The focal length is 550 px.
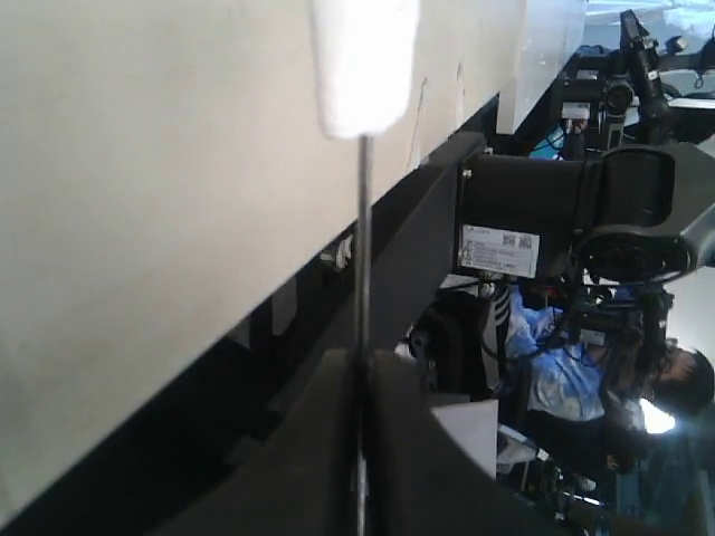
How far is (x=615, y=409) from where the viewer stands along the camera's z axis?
1565 mm

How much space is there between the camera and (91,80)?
0.139 m

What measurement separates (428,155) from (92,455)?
0.316 metres

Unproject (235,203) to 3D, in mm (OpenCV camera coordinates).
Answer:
(-44, -14, 200)

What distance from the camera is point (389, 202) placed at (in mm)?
378

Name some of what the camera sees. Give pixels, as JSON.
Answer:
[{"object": "skewer", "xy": [363, 247]}]

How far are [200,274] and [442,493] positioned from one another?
0.137m

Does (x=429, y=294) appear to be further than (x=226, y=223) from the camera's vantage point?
Yes

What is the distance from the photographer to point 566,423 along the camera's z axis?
1.793 m

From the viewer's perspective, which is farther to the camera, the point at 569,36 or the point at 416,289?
the point at 569,36

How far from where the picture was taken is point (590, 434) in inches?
68.64

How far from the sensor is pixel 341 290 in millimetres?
327

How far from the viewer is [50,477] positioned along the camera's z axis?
14.2cm

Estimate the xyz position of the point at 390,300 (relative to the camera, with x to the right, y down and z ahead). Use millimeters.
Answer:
(24, 40, 380)

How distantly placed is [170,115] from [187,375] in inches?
3.38

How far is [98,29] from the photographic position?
140 millimetres

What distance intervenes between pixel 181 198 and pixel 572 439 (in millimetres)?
1914

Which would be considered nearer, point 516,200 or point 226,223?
point 226,223
